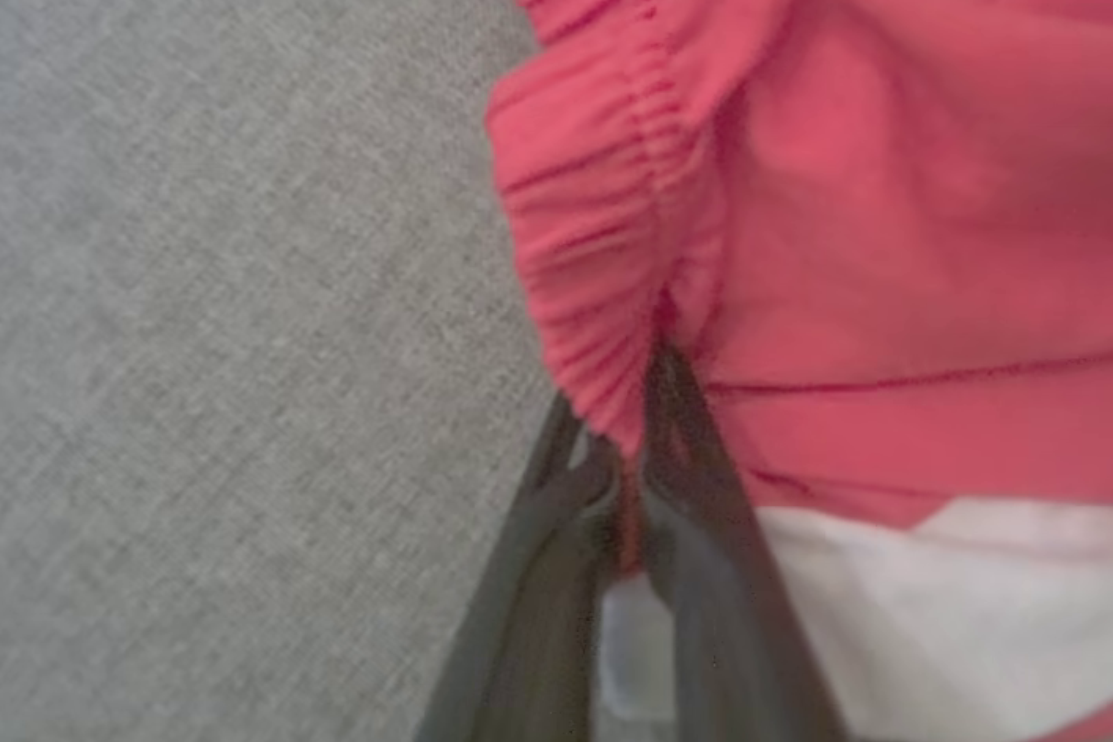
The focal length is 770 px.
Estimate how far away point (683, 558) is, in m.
0.072
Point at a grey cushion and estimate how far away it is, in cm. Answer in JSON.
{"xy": [11, 250], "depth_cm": 10.7}
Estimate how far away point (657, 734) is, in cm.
8.9
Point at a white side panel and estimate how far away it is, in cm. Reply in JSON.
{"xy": [1035, 599], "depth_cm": 8.8}
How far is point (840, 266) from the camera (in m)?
0.085
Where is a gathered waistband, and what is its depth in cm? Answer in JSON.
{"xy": [595, 219], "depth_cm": 7.8}
